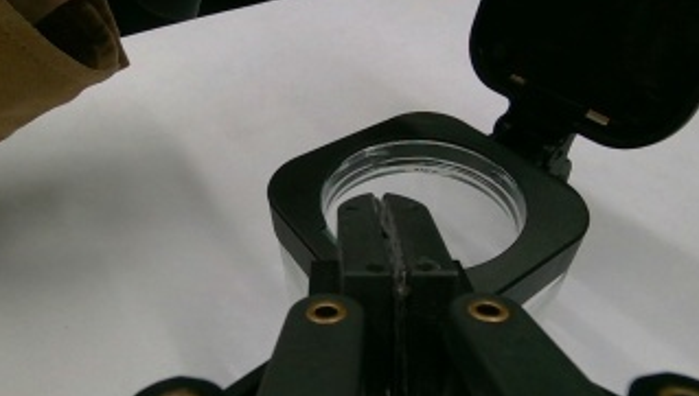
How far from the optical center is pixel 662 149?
0.285 meters

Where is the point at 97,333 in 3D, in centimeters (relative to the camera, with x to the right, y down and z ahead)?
(-10.5, 5.7, 19.5)

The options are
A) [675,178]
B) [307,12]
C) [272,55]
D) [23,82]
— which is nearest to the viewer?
[23,82]

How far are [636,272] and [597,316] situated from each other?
0.035 m

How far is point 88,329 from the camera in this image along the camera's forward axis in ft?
0.645

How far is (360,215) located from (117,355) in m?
0.141

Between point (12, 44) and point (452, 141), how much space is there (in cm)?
15.8

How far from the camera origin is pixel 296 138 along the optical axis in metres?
0.300

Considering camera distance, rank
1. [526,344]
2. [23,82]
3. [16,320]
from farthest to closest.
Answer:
[16,320], [23,82], [526,344]

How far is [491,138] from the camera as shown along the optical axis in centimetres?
15.4

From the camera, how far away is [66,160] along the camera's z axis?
0.285 metres

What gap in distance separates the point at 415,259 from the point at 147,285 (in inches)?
6.72

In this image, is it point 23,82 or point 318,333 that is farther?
point 23,82

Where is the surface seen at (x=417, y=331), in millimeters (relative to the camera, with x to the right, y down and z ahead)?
(11, 22, 77)

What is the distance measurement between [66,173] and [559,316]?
0.273 m

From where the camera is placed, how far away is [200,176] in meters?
0.273

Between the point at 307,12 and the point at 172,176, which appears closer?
the point at 172,176

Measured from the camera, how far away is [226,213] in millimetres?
249

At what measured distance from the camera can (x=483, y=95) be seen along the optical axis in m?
0.336

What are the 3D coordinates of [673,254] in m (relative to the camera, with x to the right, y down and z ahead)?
(0.151, 0.027, 0.223)

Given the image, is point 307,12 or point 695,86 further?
point 307,12

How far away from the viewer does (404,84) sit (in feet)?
1.151

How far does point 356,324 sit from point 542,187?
8.9 cm
